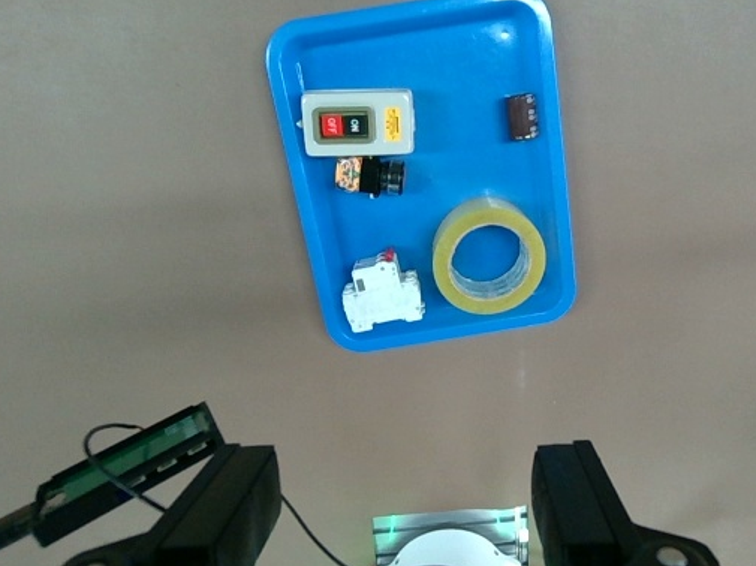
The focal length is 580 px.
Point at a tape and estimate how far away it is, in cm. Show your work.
Pixel: (506, 292)
Opposite edges: (489, 198), (489, 313)
Size in the image = 313 - 198 = 115 px
Actual size ~ 11.6 cm
Distance from the camera = focal length * actual size / size in the image = 580 * 11.6 / 115 = 58.5 cm
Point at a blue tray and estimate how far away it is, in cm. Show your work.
Pixel: (470, 50)
Opposite edges: (401, 3), (455, 337)
Size in the image = sqrt((455 - 401)**2 + (337 - 3)**2) = 338 px
Actual size ~ 32.9 cm
Distance from the camera = focal length * actual size / size in the image = 580 * 32.9 / 338 = 56.5 cm
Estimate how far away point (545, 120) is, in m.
0.555
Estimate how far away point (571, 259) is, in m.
0.597
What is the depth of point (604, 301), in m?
0.644
